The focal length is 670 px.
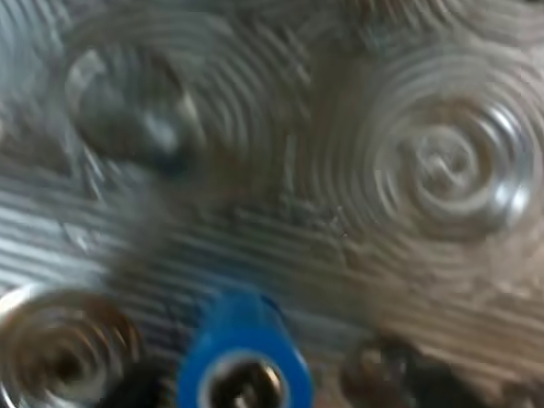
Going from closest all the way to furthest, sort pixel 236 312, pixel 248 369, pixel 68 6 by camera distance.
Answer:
pixel 248 369, pixel 236 312, pixel 68 6

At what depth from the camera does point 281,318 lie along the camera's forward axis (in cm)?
13.0

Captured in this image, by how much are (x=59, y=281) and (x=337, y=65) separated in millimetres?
70

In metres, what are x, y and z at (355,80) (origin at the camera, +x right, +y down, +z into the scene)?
(0.017, -0.025, 0.136)

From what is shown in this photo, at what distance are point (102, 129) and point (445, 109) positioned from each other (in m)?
0.069

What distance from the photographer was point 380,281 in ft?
0.447

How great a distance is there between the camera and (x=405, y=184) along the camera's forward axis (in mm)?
138

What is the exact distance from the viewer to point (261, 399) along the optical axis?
91mm

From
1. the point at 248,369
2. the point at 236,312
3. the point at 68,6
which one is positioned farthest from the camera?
the point at 68,6

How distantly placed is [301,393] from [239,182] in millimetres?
54

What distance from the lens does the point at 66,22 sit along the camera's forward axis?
13.2 centimetres

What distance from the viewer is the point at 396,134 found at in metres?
0.137

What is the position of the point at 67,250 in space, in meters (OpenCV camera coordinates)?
(-0.041, 0.009, 0.132)

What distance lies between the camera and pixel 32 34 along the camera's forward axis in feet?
0.431

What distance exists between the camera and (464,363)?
13.7 centimetres

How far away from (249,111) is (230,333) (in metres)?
0.057

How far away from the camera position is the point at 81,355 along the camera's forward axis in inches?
5.23

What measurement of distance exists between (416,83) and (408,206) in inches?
0.98

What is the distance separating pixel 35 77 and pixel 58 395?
6.3cm

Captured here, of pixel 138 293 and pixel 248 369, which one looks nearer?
pixel 248 369

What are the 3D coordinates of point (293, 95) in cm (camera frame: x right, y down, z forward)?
(0.4, -2.2, 13.5)

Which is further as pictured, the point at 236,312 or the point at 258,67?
the point at 258,67
